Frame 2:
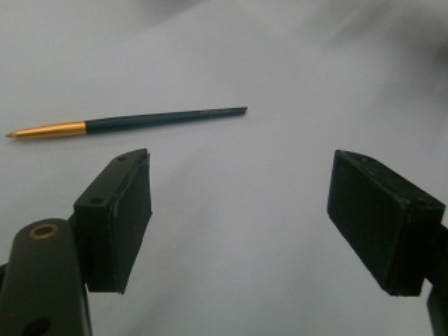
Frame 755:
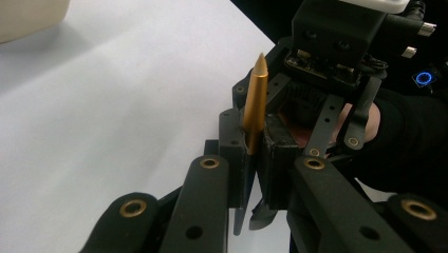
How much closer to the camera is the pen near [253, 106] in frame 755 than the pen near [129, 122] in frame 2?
9.9 centimeters
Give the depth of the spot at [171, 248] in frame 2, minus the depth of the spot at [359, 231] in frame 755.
10.9 centimeters
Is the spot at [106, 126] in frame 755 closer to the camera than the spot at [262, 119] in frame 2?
Yes
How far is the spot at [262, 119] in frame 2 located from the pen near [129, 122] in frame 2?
About 9.5 centimeters
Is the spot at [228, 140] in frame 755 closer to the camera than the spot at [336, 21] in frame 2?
Yes
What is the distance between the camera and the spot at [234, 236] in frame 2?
About 17.3 centimeters
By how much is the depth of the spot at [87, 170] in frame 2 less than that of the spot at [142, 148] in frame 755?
2.5 centimeters
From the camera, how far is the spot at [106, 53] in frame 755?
About 21.4 centimeters
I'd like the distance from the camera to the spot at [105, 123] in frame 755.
About 18.1 centimeters
